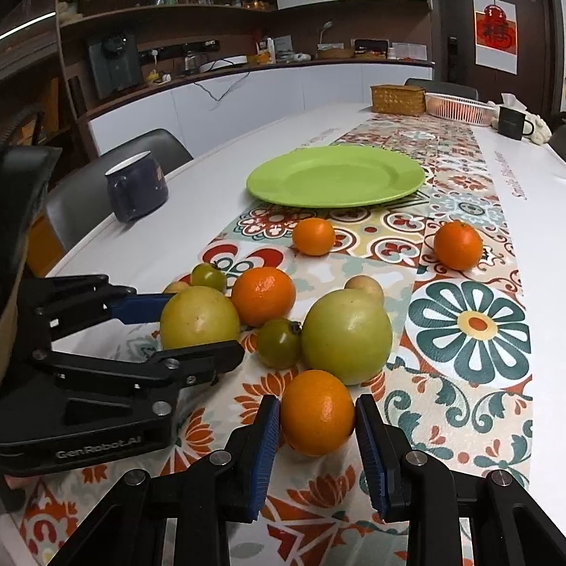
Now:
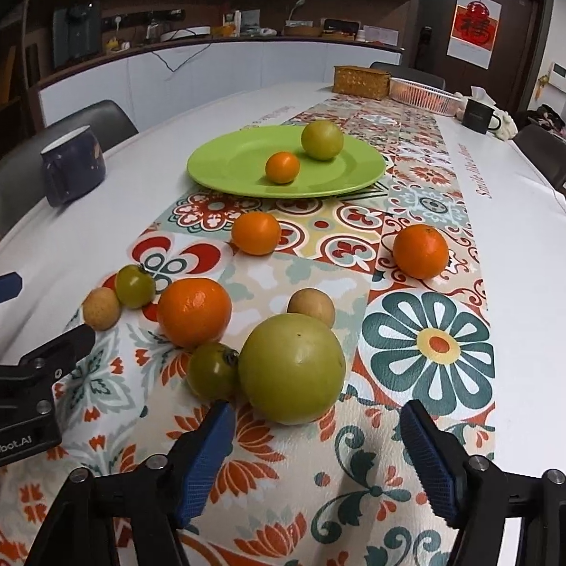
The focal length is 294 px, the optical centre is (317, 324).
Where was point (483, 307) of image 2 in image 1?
[518, 293]
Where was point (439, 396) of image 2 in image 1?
[479, 367]
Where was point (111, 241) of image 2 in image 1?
[181, 249]
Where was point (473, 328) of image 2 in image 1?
[509, 311]
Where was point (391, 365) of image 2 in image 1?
[435, 341]
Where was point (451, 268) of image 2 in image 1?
[488, 261]
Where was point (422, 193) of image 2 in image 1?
[461, 198]
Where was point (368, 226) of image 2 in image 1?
[412, 229]
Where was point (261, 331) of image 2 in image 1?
[321, 303]
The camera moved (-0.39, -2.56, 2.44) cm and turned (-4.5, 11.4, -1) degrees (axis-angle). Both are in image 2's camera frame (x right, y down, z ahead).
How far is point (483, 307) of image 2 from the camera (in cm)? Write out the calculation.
In image 1: (518, 293)
Lens distortion: too large to triangulate
Depth ≈ 19.2 cm
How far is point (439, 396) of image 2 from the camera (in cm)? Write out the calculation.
In image 1: (479, 367)
Lens distortion: too large to triangulate
Depth ≈ 14.9 cm
